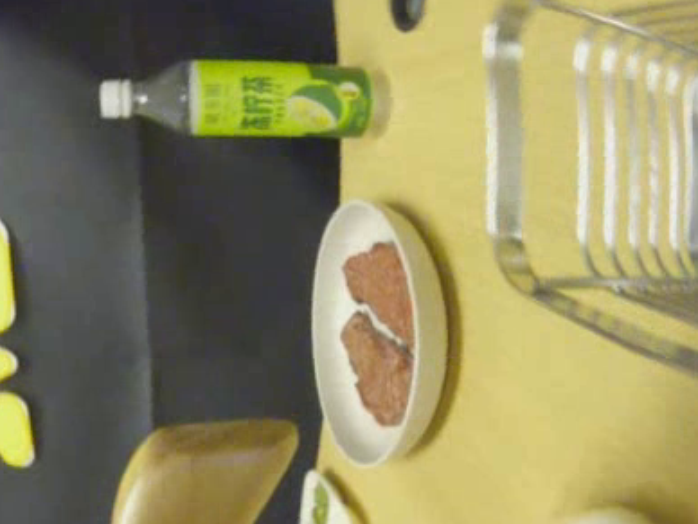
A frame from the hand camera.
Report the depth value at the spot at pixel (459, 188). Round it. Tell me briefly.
Along the camera's viewing axis, the spot at pixel (459, 188) is 38 cm out.
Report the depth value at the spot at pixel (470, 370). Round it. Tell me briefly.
Along the camera's viewing axis, the spot at pixel (470, 370) is 37 cm out.
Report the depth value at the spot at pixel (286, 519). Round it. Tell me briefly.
Along the camera's viewing axis, the spot at pixel (286, 519) is 74 cm out.
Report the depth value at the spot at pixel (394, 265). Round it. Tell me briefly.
Along the camera's viewing axis, the spot at pixel (394, 265) is 41 cm out.
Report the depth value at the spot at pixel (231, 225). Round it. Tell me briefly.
Along the camera's viewing axis, the spot at pixel (231, 225) is 65 cm out.
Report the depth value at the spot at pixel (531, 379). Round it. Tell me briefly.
Along the camera's viewing axis, the spot at pixel (531, 379) is 31 cm out.
